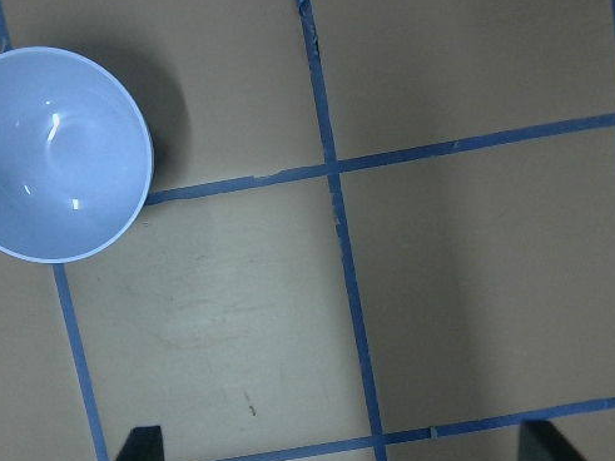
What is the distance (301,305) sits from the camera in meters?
0.490

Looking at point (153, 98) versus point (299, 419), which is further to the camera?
point (299, 419)

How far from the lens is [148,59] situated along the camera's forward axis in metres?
0.460

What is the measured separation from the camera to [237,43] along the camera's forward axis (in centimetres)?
45.9

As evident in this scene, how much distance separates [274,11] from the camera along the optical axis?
0.456 m

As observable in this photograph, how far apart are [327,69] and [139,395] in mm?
318

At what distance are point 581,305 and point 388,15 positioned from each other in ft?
0.937

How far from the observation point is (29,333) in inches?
19.38

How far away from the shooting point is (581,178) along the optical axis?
47.6cm

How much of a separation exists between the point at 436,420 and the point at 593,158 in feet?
0.831

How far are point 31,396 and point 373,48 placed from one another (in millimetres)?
413

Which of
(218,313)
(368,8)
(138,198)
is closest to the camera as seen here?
(138,198)

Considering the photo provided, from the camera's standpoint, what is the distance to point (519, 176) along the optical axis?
1.560 feet

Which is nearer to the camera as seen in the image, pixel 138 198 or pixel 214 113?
pixel 138 198

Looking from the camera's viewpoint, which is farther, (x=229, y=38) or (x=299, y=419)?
(x=299, y=419)

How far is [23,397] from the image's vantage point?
1.642 ft

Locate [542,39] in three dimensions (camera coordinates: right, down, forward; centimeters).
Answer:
(18.5, -15.0, 46.0)

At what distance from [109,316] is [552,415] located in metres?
0.389

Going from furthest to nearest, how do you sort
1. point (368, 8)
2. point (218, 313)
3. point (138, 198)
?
point (218, 313) → point (368, 8) → point (138, 198)

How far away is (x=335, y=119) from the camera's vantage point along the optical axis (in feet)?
1.536

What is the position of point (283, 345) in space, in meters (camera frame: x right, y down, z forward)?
(-0.020, 0.098, 0.495)

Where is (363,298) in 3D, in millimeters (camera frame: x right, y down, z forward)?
(47, 57, 490)

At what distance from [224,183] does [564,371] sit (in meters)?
0.327
